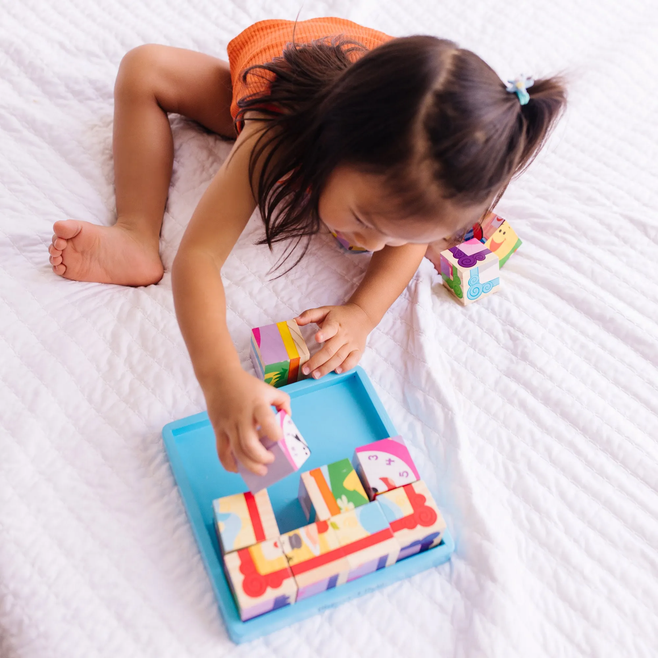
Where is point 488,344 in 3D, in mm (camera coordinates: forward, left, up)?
(840, -216, -21)

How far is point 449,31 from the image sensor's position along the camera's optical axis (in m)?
1.16

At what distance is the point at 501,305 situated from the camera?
875 millimetres

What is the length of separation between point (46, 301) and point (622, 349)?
755 millimetres

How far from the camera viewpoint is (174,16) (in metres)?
1.13

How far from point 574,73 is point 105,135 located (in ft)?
2.65

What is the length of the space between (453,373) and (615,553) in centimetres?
27

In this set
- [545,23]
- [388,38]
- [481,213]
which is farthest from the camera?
[545,23]

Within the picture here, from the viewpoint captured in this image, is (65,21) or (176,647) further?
(65,21)

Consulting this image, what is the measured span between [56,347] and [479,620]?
0.56 meters

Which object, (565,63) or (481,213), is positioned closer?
(481,213)

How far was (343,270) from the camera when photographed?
36.0 inches

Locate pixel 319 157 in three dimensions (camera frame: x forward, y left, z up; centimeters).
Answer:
(65, 1, 18)

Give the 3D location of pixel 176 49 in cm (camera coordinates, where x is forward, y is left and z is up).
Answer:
(99, 24, 45)

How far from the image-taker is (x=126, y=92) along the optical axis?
949mm

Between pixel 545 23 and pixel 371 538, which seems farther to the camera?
pixel 545 23

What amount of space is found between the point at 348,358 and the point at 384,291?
113 mm

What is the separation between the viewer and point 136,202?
91cm

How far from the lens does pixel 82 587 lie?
1.98 ft

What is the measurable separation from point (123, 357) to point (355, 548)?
0.37 m

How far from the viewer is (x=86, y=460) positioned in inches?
26.9

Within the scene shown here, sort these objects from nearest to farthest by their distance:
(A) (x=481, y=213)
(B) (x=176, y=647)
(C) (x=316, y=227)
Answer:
(B) (x=176, y=647)
(A) (x=481, y=213)
(C) (x=316, y=227)

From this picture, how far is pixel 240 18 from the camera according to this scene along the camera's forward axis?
113 cm
